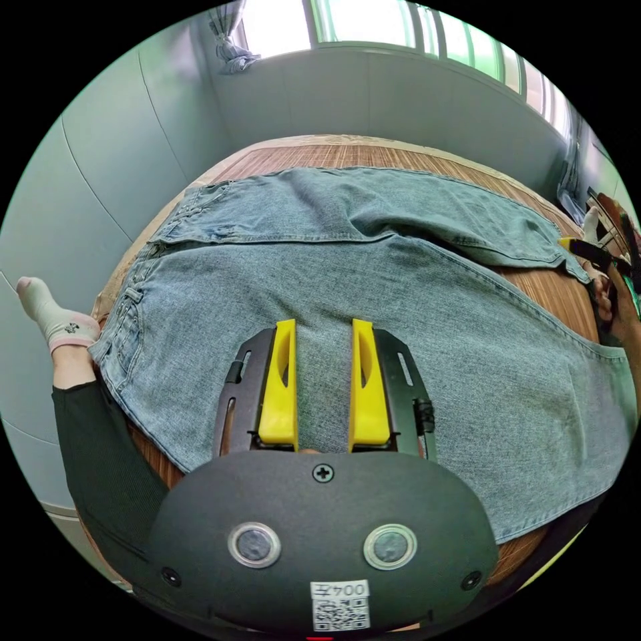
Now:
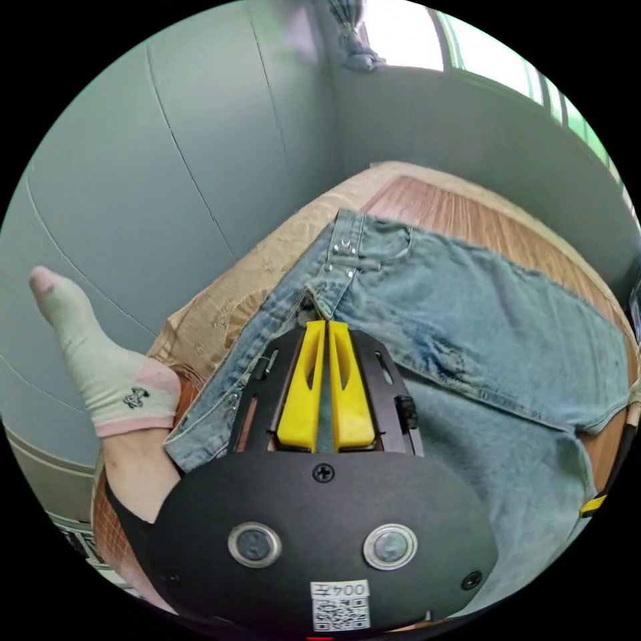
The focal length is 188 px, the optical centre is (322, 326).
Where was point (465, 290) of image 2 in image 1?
[262, 196]
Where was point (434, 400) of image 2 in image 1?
[210, 252]
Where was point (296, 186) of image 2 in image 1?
hidden
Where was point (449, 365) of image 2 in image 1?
[224, 232]
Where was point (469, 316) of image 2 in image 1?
[257, 207]
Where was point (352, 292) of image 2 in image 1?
[179, 228]
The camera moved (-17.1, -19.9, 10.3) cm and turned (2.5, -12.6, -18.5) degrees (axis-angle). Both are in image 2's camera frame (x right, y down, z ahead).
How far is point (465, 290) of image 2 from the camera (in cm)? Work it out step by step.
Same point in image 1: (262, 196)
Lens distortion: too large to triangulate
Depth ≈ 22.1 cm
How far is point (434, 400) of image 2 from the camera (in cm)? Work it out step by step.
Same point in image 1: (210, 252)
Lens distortion: too large to triangulate
Depth ≈ 15.1 cm
